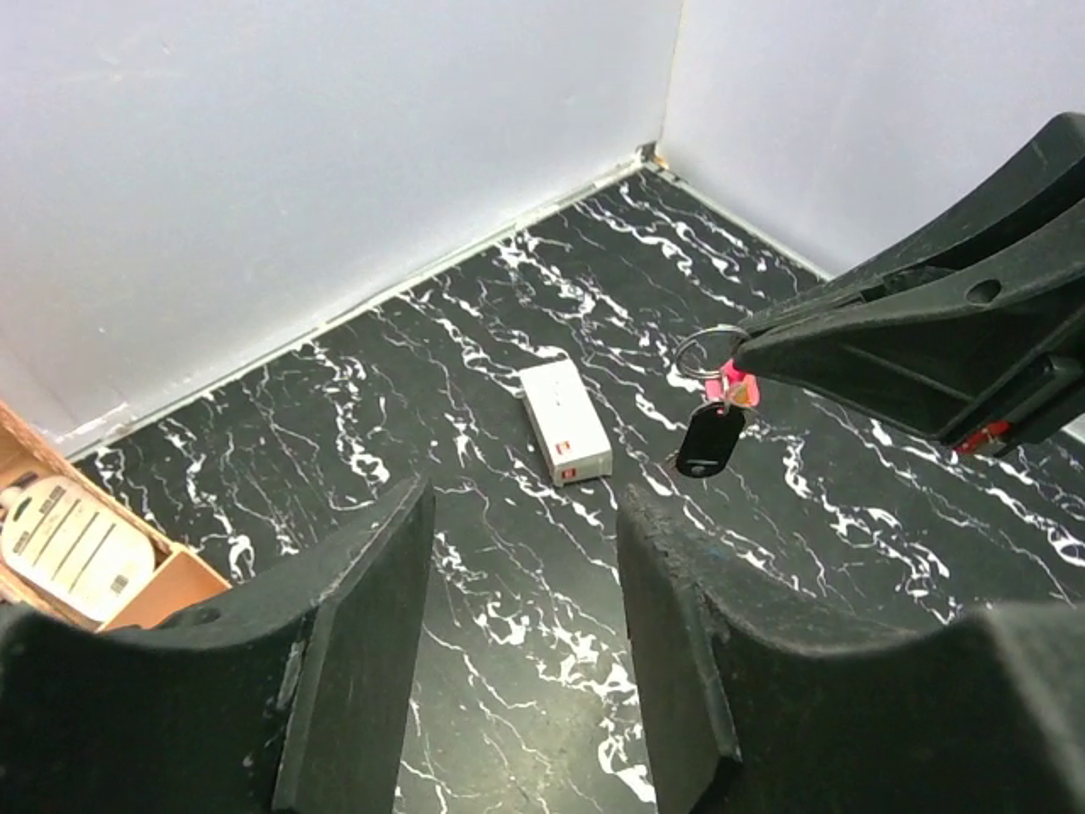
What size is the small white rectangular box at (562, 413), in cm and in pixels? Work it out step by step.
Physical size ≈ 11.7 cm
Endpoints: (544, 365), (587, 479)
Apparent size = √((587 - 544)² + (479 - 365)²) = 122 px
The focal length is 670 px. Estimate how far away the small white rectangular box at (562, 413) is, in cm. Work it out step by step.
Distance from the camera = focal length · physical size / apparent size = 670 · 11.7 / 122 = 64.3 cm
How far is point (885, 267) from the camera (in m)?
0.23
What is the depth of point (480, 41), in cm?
66.1
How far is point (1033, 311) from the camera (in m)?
0.20
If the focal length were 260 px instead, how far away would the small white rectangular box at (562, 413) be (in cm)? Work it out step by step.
Distance from the camera = focal length · physical size / apparent size = 260 · 11.7 / 122 = 24.9 cm
